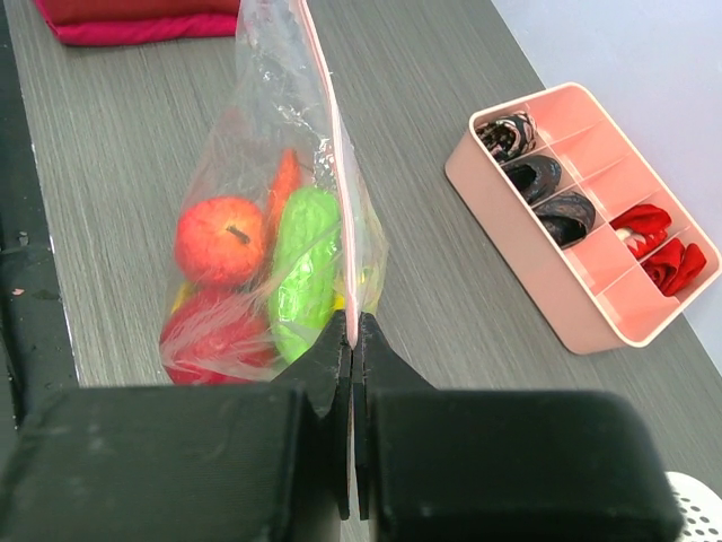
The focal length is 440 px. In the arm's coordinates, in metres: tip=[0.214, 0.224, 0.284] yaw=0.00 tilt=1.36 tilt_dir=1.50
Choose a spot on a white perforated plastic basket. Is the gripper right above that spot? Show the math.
White perforated plastic basket: at (701, 505)
Where the gripper would land: (257, 425)
Gap right in the picture ≈ 0.391 m
Gap up in the picture ≈ -0.059 m
Picture right, in the arm's axes = (cos(yaw), sin(yaw)) = (cos(0.00), sin(0.00)) = (1.000, 0.000)
Picture up, in the arm's axes = (-sin(yaw), cos(yaw)) = (0.000, 1.000)
Move = gap right · picture right + gap up · picture up = 0.391 · (1.000, 0.000) + (-0.059) · (0.000, 1.000) = (0.391, -0.059) m
Target = tip + move = (0.214, 0.224) + (0.391, -0.059) = (0.605, 0.165) m
Length of the move = √(0.391² + (-0.059)²) = 0.395 m
Lined up (within 0.02 m)? 0.395 ≥ 0.02, so no
